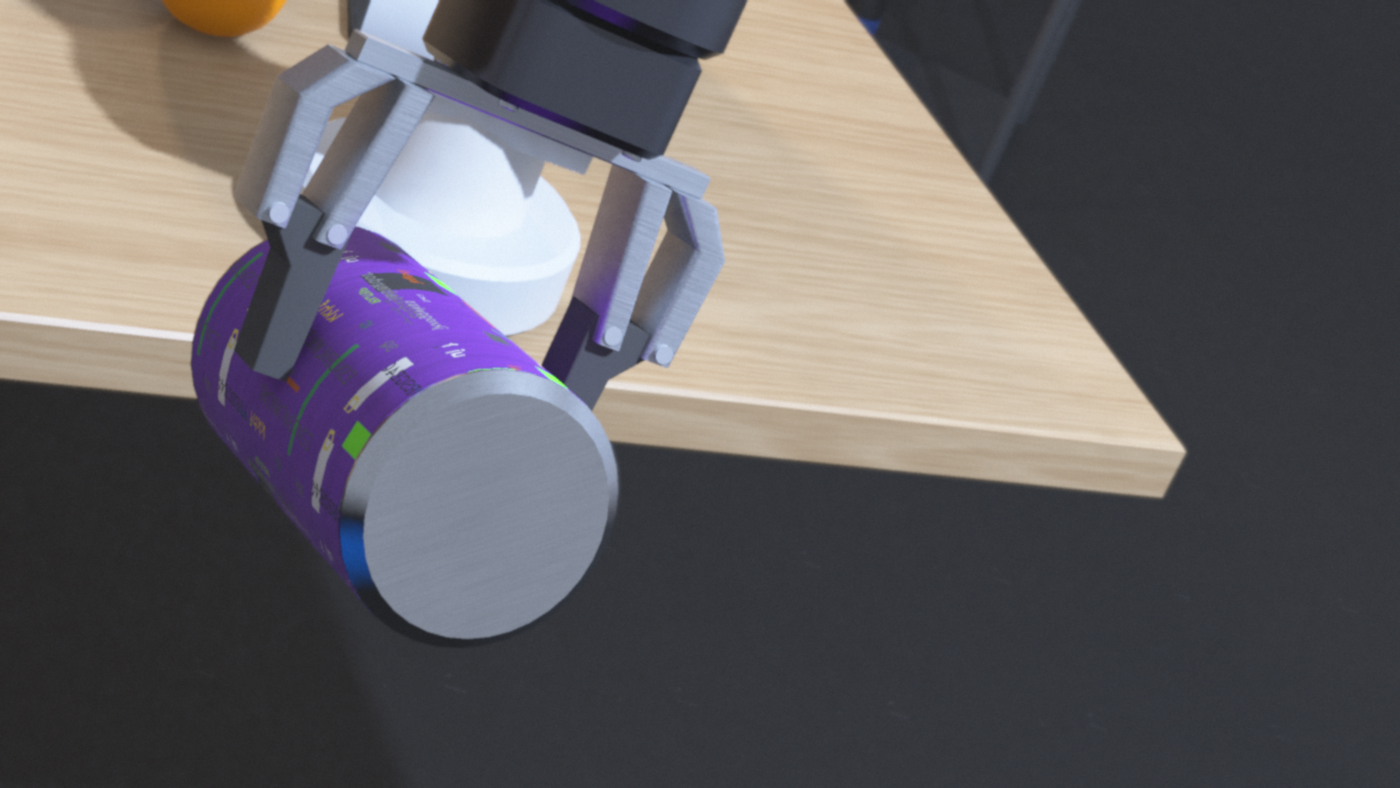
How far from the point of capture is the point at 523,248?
50.59 inches

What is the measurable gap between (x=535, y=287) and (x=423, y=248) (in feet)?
0.171

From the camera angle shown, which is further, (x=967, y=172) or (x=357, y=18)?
(x=967, y=172)

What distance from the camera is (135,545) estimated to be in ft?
7.021

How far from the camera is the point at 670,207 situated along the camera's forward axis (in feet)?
2.476

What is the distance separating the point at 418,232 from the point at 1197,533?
155.3 cm

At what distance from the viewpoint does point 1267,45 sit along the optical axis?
383.7 cm

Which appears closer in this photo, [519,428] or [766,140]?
[519,428]

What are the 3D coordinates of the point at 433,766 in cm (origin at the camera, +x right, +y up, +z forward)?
(-17.5, -24.4, 205.4)

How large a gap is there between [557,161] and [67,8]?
276mm

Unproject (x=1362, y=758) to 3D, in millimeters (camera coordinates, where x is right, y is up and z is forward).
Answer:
(526, -290, 2489)

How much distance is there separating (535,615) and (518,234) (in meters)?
0.602

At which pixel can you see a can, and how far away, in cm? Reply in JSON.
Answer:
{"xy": [415, 448], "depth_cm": 67.7}

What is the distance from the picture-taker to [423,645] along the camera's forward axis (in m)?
2.163

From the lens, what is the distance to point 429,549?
687mm

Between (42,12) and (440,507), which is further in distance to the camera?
(42,12)

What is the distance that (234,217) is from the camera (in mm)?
1294

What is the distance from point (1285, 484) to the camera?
2.848 metres
